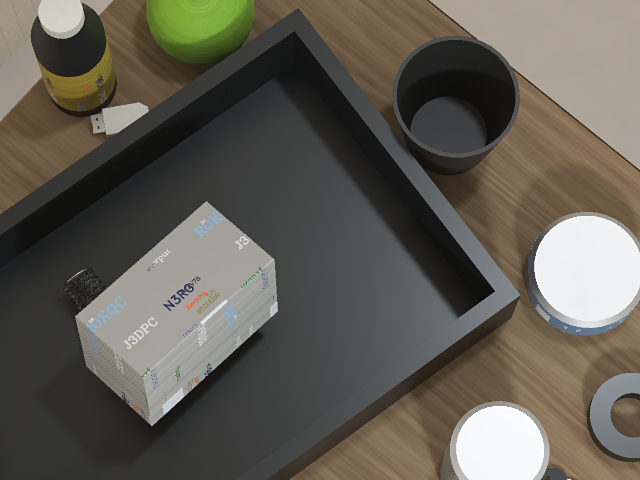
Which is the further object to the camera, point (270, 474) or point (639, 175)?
point (639, 175)

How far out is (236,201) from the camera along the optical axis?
5.614 feet

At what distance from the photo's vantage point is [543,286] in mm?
1664

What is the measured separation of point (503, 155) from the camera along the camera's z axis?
5.656 feet

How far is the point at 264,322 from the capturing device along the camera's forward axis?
1.644 meters

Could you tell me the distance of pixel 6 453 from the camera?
1.665m

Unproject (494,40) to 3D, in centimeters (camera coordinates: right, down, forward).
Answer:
(20.3, -23.2, 273.2)

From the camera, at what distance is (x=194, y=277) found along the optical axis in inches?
62.03

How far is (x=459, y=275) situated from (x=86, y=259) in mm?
270

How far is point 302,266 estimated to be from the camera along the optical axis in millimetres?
1700

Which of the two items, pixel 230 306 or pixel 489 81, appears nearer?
pixel 230 306

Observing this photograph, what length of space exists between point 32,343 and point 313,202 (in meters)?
0.227

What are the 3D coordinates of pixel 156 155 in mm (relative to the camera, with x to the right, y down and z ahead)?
(-119, -62, 1710)

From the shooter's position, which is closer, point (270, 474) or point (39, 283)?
point (270, 474)

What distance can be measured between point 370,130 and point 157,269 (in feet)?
0.620

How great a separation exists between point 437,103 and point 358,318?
6.78 inches

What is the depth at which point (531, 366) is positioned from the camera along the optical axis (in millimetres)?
1686
